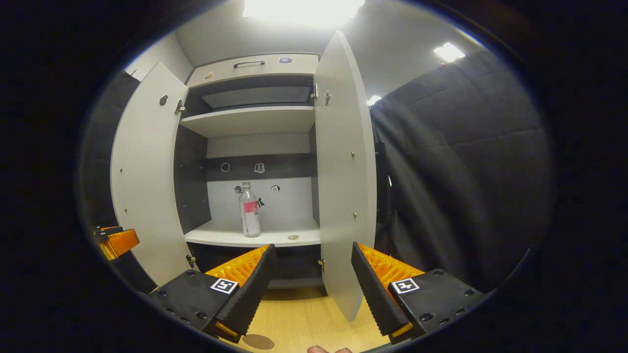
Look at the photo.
Prompt: How far does the camera sit from the bottle at <249, 209>?
Response: 44.7 centimetres

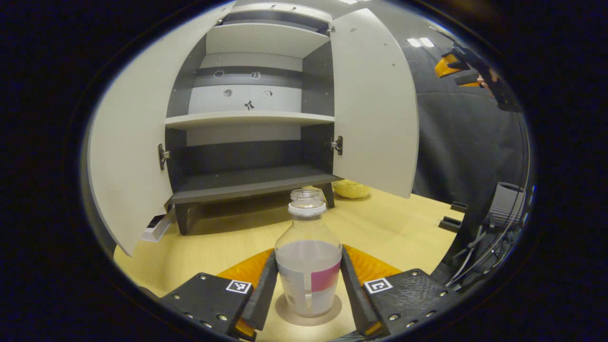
Prompt: How far does the camera sit from pixel <358, 151>?
Response: 36.4 centimetres

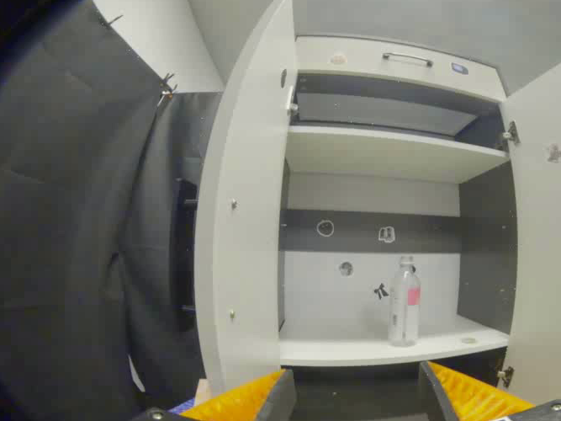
Prompt: How far does the camera sit from pixel <159, 357>?
Response: 72.2 centimetres

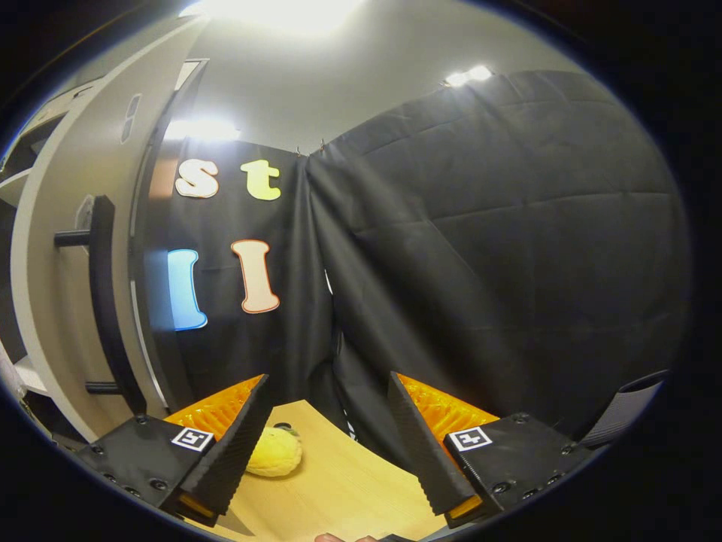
Prompt: How far does the camera sit from pixel <498, 329>?
Response: 62.1 centimetres

